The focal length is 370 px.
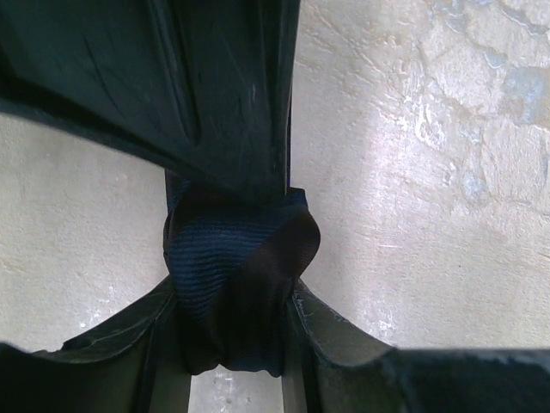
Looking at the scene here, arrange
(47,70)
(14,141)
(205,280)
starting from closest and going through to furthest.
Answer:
(47,70) < (205,280) < (14,141)

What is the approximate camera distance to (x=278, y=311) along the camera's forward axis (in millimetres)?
92

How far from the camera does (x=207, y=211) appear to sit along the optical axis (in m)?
0.103

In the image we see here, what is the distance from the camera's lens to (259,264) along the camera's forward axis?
0.102 meters

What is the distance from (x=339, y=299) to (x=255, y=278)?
0.227ft

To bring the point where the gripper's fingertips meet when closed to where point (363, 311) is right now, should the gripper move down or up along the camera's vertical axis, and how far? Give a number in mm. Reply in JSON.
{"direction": "down", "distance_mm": 20}

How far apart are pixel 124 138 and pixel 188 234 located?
1.21 inches

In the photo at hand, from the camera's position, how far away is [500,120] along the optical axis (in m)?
0.161

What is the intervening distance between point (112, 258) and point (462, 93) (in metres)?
0.164

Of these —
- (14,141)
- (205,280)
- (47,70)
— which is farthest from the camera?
(14,141)

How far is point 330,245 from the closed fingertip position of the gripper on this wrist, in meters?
0.040

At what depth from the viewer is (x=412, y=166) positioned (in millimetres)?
160

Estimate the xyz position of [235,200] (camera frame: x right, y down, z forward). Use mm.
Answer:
(-11, -2, 103)

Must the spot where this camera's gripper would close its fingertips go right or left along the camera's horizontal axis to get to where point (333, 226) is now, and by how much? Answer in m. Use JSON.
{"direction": "right", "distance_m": 0.039}

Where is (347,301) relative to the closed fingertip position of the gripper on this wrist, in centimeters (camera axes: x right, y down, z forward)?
(4.5, 1.6, 1.3)

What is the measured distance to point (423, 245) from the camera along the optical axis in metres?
0.161

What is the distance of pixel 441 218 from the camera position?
16.1 centimetres

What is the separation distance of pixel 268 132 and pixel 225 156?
0.042 ft

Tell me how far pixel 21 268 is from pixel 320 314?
13.4 centimetres

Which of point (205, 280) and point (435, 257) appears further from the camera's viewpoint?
point (435, 257)

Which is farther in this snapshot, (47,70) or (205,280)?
(205,280)

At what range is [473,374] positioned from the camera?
3.3 centimetres

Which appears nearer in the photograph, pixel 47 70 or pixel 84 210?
pixel 47 70

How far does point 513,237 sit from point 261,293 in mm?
119

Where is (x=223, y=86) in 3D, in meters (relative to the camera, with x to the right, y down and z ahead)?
(-0.012, -0.028, 0.085)

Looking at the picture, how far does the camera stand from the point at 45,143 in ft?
0.497

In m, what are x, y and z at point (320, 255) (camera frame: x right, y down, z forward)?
(0.019, 0.021, 0.159)
